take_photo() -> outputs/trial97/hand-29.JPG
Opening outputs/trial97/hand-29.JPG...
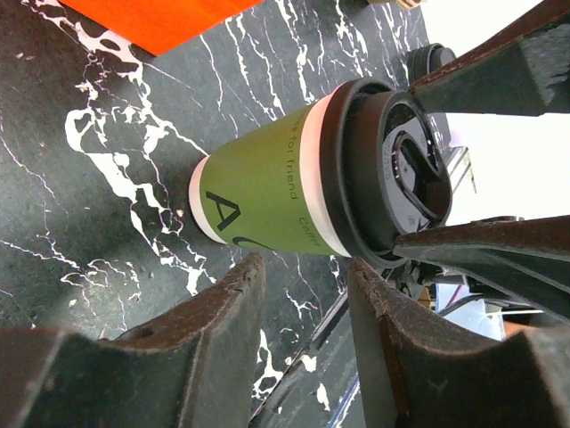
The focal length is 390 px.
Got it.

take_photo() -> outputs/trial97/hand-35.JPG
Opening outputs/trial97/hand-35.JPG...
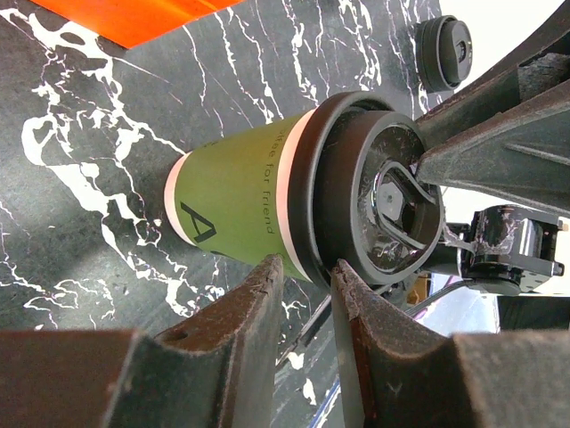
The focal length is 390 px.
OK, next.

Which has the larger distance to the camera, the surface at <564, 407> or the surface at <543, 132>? surface at <543, 132>
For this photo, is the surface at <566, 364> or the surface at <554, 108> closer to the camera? surface at <566, 364>
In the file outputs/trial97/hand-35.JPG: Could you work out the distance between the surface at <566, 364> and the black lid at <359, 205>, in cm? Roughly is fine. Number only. 12
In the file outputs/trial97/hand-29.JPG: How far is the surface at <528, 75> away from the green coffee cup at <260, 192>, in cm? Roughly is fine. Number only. 13
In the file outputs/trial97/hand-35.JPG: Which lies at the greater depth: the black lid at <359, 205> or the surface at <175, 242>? surface at <175, 242>
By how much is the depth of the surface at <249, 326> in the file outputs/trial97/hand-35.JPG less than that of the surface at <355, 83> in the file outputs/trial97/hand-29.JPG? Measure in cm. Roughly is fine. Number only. 8
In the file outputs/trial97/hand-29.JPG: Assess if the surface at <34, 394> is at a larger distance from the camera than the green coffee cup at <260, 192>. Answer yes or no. no
